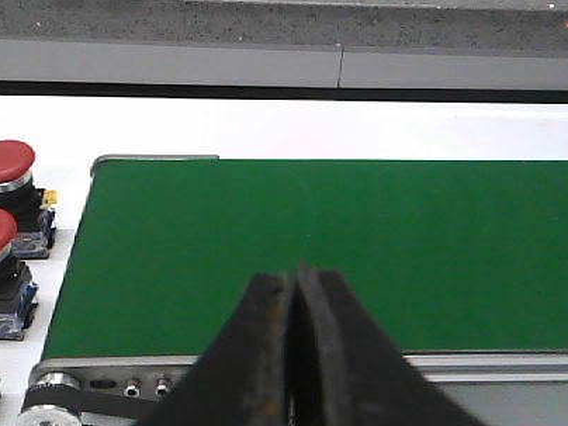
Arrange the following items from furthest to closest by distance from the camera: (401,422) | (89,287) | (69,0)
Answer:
(69,0)
(89,287)
(401,422)

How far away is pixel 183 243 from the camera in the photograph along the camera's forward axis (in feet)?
1.25

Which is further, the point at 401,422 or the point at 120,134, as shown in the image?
the point at 120,134

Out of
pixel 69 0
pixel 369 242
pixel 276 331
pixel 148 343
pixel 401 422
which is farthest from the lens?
pixel 69 0

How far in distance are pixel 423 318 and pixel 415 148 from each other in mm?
251

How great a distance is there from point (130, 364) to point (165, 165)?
0.483 feet

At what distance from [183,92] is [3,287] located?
0.28m

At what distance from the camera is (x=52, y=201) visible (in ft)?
1.49

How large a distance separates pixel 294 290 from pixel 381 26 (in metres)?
0.49

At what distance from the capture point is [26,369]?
1.317 ft

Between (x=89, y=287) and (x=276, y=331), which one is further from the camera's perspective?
(x=89, y=287)

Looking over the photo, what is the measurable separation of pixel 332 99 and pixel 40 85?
26.3 cm

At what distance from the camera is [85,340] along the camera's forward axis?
0.33 m

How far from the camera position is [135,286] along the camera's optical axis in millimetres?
356

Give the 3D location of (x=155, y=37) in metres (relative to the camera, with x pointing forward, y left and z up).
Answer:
(0.575, 0.109, 0.149)

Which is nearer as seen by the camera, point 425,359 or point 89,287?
point 425,359

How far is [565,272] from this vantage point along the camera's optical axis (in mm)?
373

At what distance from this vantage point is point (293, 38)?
0.58 m

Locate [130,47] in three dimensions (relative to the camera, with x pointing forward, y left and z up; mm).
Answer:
(583, 132, 142)

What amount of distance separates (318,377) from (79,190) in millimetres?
456

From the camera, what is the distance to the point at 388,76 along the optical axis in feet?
2.01

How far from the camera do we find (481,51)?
0.59 metres

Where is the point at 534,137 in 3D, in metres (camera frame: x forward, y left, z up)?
(0.590, -0.216, 0.065)
